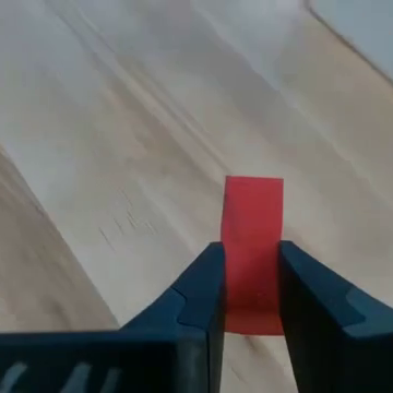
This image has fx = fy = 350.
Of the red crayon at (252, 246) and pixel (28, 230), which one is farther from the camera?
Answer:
Pixel (28, 230).
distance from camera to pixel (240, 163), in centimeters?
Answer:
Around 18.1 centimeters.
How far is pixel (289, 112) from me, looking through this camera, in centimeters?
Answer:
Around 19.1 centimeters.
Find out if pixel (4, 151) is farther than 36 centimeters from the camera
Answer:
No.
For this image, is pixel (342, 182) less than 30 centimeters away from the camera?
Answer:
Yes.
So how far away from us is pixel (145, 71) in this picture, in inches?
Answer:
Around 8.0 inches.
